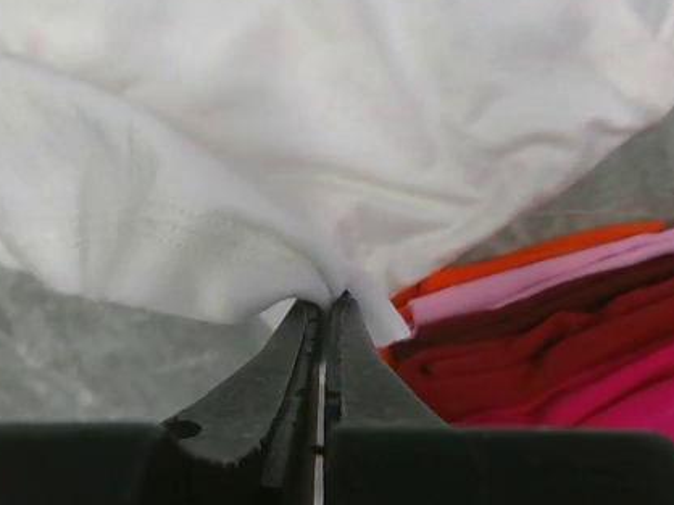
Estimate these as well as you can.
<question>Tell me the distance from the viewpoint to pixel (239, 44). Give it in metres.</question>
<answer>I'd estimate 0.229 m.</answer>
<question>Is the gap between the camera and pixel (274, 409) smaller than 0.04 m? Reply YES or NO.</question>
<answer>NO</answer>
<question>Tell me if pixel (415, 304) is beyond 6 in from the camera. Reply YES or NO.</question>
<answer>YES</answer>
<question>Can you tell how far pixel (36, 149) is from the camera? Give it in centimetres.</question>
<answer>About 19.4 cm from the camera.</answer>
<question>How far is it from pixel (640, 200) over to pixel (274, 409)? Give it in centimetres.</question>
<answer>The distance is about 27.6 cm.</answer>
